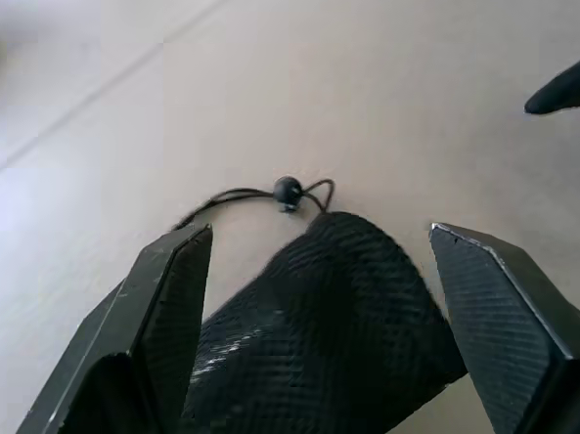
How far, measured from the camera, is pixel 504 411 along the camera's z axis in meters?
0.07

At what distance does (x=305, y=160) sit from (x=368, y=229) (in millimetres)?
96

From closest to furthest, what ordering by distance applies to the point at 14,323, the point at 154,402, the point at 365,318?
the point at 154,402 < the point at 365,318 < the point at 14,323

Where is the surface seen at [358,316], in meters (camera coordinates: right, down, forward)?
(0.023, 0.033, 0.127)

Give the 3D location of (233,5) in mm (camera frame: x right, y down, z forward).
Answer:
(-39, -146, 261)

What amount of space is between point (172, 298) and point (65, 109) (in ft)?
0.73

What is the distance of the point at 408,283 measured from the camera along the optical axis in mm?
125

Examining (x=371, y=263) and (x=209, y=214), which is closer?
(x=371, y=263)

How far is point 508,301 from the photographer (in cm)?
6.8

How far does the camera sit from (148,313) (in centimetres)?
6.3

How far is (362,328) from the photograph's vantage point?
0.411 ft

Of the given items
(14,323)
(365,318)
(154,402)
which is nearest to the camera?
(154,402)

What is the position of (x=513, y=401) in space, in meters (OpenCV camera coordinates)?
(0.039, 0.032, 0.067)

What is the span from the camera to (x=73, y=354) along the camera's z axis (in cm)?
6.0

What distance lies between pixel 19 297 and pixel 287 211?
0.485 feet

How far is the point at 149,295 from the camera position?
66 millimetres

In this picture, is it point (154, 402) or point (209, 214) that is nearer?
point (154, 402)

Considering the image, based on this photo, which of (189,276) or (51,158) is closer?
(189,276)

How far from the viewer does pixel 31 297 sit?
0.651ft

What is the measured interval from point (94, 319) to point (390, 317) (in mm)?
90

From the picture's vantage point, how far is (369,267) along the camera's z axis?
0.426 feet

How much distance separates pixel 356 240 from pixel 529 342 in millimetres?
72

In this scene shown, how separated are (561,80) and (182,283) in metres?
0.17
